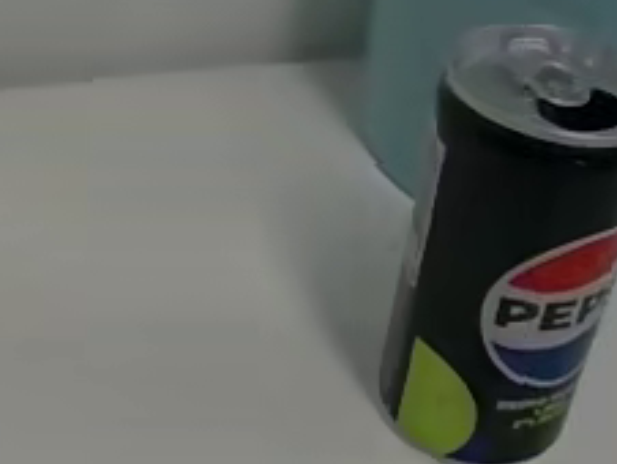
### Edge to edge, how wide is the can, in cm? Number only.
4.8

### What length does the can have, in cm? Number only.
10.9

